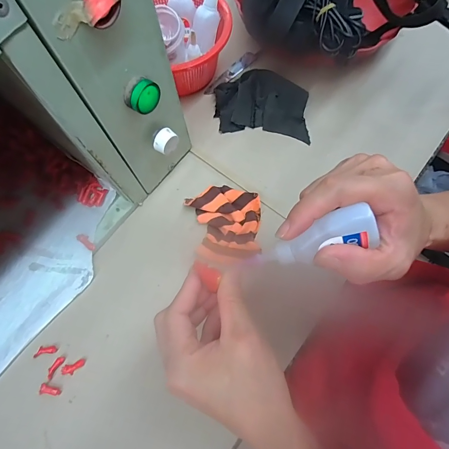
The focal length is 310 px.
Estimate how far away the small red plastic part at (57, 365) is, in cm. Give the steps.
Edges: (64, 356), (48, 380)
Actual size ≈ 3.0 cm
Size in pixels = sqrt((64 - 48)^2 + (380 - 356)^2) = 29 px
Distance from the camera = focal length * actual size / size in pixels = 310 * 3.0 / 29 = 32.1 cm
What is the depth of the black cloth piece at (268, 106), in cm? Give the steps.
Edges: (214, 95), (308, 95)
Actual size ≈ 12.7 cm
Size in pixels = 308 - 214 = 94 px
Distance from the camera = focal length * actual size / size in pixels = 310 * 12.7 / 94 = 41.9 cm
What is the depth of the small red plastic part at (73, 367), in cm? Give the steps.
Edges: (61, 371), (85, 362)
Actual size ≈ 2.7 cm
Size in pixels = sqrt((85 - 61)^2 + (371 - 362)^2) = 26 px
Distance from the camera = focal length * actual size / size in pixels = 310 * 2.7 / 26 = 32.2 cm
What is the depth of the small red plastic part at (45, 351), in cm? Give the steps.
Edges: (34, 354), (58, 348)
Actual size ≈ 2.6 cm
Size in pixels = sqrt((58 - 34)^2 + (354 - 348)^2) = 25 px
Distance from the camera = focal length * actual size / size in pixels = 310 * 2.6 / 25 = 32.2 cm
